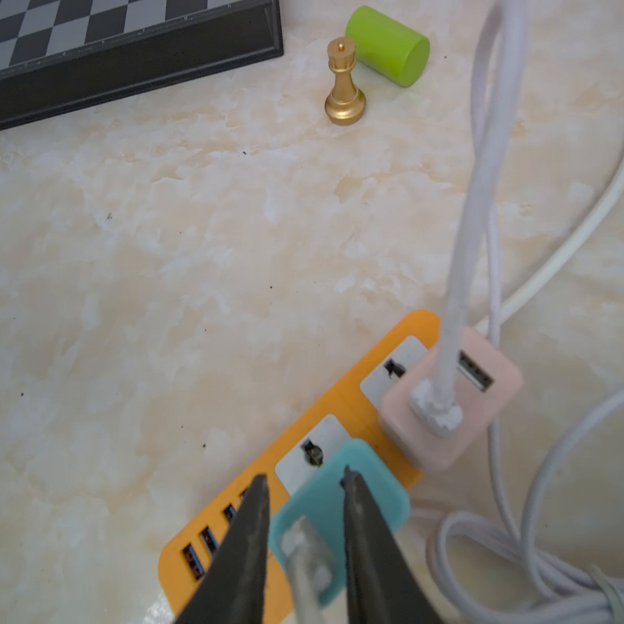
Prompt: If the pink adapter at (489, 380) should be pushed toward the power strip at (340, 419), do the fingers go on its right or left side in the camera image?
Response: right

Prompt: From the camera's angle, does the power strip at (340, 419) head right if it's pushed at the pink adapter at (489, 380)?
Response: yes

